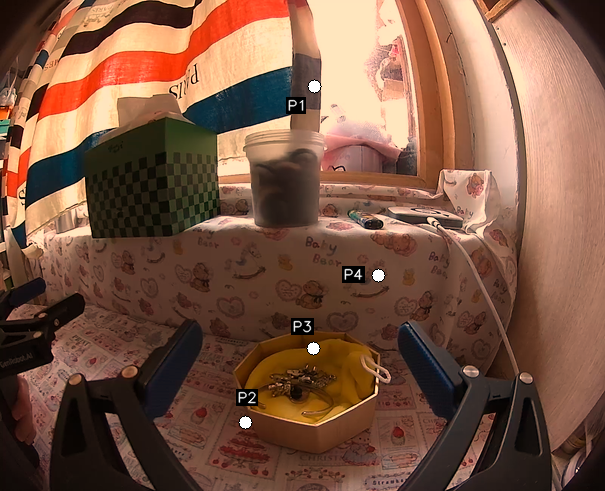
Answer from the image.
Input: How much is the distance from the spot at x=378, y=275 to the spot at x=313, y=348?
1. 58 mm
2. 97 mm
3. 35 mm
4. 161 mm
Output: 2. 97 mm
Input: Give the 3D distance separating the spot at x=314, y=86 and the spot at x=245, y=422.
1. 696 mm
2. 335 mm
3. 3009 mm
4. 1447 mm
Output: 2. 335 mm
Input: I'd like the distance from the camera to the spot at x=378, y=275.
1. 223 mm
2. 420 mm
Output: 1. 223 mm
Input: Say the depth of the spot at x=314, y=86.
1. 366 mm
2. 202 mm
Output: 2. 202 mm
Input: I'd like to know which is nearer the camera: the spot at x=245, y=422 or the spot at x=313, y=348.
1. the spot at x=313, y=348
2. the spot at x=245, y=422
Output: 2. the spot at x=245, y=422
